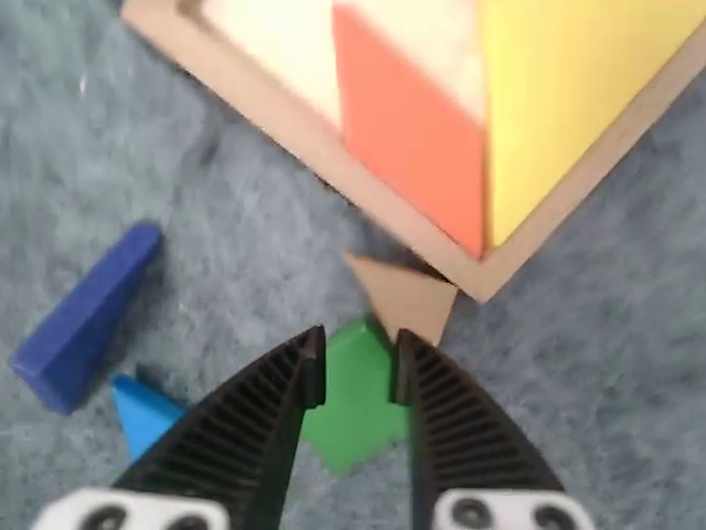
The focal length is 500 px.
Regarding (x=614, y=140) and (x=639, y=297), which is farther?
(x=639, y=297)

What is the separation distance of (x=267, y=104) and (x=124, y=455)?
0.12m

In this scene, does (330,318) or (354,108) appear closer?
(354,108)

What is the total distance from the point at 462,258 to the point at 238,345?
7.1 centimetres

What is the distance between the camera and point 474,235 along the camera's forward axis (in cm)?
14.0

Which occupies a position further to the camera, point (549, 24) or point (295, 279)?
point (295, 279)

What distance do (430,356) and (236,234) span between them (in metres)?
0.07

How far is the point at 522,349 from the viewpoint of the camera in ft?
0.52

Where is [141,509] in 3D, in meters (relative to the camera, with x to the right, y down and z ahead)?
(-0.029, 0.035, 0.070)

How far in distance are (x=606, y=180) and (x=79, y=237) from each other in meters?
0.15

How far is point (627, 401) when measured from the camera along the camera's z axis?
0.543ft

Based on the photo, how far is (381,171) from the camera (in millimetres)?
133

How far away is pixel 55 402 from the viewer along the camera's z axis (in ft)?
0.45

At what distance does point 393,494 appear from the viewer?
0.17 metres

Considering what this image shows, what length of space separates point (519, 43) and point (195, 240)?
0.329 ft

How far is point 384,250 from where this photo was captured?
14.6cm

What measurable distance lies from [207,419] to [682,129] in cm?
14.6

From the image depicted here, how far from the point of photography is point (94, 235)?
5.55 inches

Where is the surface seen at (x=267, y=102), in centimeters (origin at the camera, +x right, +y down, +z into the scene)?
(-2.0, -3.9, 12.7)

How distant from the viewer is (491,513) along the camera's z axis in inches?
2.84

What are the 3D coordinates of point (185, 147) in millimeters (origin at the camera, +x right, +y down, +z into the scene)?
(-44, -30, 135)
